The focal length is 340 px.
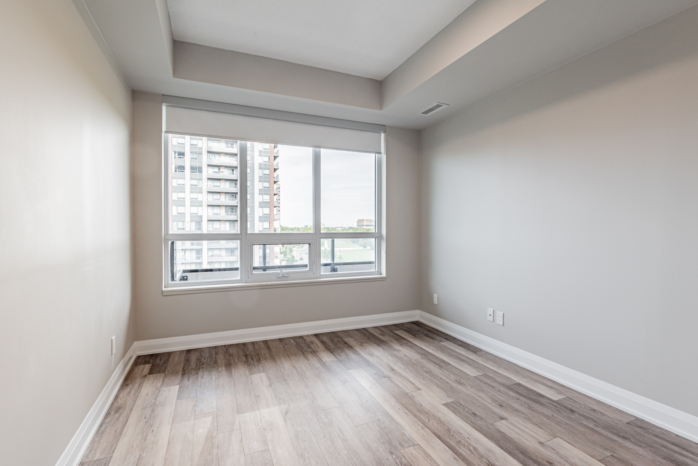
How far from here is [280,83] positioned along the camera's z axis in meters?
3.10

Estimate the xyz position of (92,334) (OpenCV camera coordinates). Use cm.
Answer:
(-149, 59, 197)

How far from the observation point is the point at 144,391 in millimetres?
2377

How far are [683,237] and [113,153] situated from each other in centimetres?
367

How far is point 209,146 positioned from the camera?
339 cm

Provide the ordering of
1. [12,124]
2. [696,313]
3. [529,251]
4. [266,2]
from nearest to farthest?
[12,124], [696,313], [266,2], [529,251]

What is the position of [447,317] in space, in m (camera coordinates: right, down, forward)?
(1.09, 0.93, 3.76)

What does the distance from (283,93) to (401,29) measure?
1.16m

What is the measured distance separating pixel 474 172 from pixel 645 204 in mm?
1502

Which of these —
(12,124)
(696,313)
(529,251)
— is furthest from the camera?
(529,251)

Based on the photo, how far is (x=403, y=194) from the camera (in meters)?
4.21

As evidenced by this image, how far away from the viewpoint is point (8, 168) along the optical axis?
3.85 ft

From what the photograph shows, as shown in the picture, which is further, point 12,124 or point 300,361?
point 300,361

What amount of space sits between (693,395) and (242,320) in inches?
133

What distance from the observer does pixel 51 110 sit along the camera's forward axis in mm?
1482

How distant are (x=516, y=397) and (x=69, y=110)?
3.13 meters

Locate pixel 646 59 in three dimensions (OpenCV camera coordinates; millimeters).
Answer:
(1816, -1059, 2062)

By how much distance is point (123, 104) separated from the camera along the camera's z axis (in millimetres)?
2688

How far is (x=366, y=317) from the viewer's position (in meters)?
3.99

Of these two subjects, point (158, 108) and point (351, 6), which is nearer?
point (351, 6)

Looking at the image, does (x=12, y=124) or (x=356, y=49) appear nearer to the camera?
(x=12, y=124)

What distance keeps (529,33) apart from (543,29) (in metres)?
0.07

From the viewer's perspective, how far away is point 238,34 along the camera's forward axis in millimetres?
2699
